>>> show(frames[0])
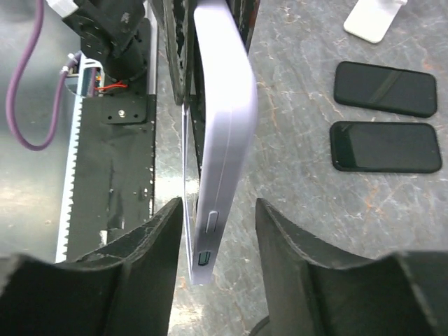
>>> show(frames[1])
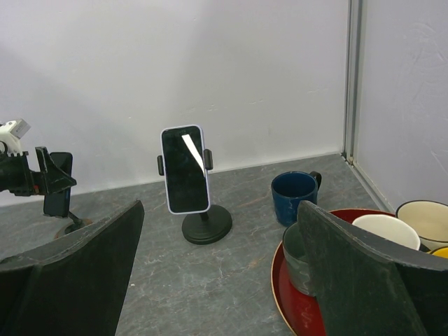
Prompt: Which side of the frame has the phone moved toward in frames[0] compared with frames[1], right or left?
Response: Right.

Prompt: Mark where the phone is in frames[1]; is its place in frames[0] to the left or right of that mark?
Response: Right.

